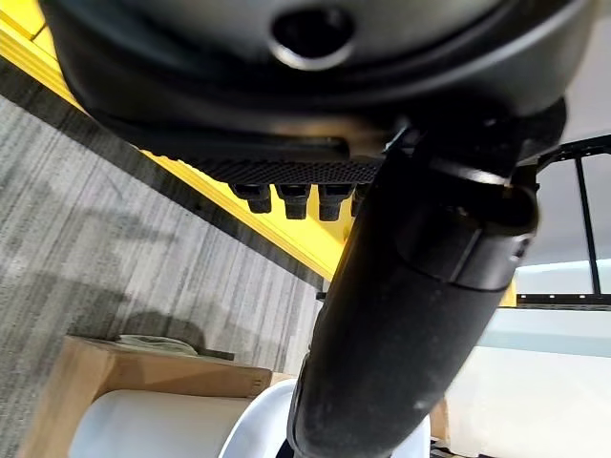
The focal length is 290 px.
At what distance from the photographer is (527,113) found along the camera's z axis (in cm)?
5.4

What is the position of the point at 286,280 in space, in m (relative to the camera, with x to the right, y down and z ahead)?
(-0.097, 0.121, 0.874)

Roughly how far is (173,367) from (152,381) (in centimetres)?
3.2

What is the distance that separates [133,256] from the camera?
535mm

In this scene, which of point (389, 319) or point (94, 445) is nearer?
point (389, 319)

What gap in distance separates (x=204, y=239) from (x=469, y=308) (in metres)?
0.656

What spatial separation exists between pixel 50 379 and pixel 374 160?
1.953 feet

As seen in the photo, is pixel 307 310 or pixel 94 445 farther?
pixel 307 310

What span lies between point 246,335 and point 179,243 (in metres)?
0.286

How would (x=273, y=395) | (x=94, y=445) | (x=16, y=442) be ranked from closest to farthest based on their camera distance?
1. (x=273, y=395)
2. (x=94, y=445)
3. (x=16, y=442)

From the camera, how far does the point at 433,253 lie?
2.64 inches

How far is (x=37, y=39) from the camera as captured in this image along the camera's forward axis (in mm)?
286

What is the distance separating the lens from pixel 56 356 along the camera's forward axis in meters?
0.439

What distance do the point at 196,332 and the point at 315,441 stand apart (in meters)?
0.599

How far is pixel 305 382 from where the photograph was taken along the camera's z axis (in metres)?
0.104

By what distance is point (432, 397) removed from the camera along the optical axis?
0.089 metres

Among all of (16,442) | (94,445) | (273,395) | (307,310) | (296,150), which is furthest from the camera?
(307,310)

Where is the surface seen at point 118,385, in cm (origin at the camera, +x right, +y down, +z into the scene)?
(-25.6, 18.6, 37.0)

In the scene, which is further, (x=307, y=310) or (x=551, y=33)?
(x=307, y=310)

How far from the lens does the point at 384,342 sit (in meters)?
0.082

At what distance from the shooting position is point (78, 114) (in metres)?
0.484

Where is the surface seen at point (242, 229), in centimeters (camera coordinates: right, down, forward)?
(-19.9, -2.8, 74.7)
